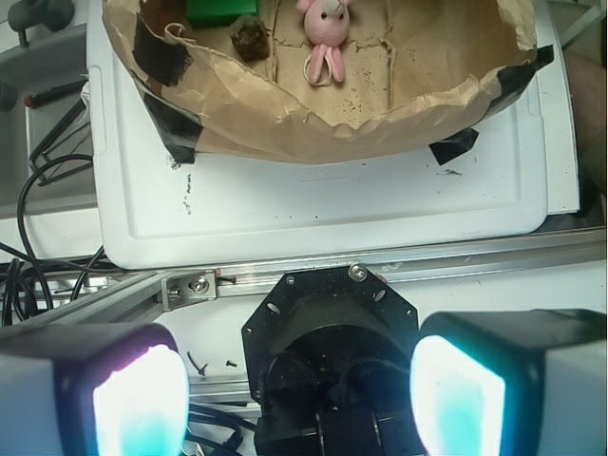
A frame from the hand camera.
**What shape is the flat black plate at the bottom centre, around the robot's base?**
It looks roughly octagonal, with angled corners.

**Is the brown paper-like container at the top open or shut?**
Open at the top

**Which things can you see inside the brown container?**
A pink toy, a green block-like object and a small brown lump

**Tell me: point (422,43) or the aluminium rail at (399,271), which is nearer the camera?**
point (422,43)

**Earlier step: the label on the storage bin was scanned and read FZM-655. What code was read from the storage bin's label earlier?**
The code read from the label was FZM-655.

